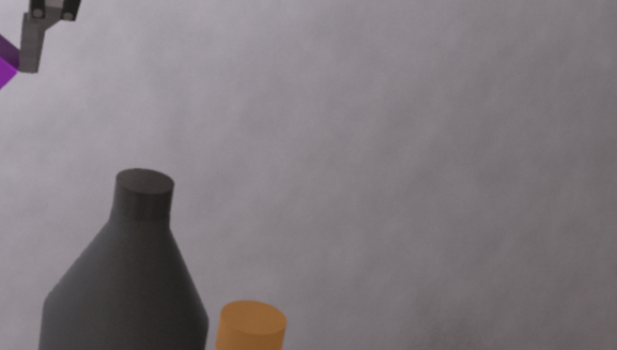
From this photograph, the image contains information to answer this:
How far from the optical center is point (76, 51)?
3.567ft

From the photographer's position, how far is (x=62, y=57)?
1081mm

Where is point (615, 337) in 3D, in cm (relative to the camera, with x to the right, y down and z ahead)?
(42.0, 22.3, 187.4)

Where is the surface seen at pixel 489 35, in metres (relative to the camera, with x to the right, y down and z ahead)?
(0.186, -0.143, 1.418)

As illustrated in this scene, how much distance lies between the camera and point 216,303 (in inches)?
51.76

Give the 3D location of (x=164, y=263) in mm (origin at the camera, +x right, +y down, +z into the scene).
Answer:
(-74, 45, 707)

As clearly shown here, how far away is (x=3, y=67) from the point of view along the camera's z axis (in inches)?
27.89

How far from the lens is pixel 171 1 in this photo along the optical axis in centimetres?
112.8

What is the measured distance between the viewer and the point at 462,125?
1.451 meters

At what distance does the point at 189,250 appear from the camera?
4.139 feet

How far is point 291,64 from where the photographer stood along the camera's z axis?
1248mm

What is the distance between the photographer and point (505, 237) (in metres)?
1.593
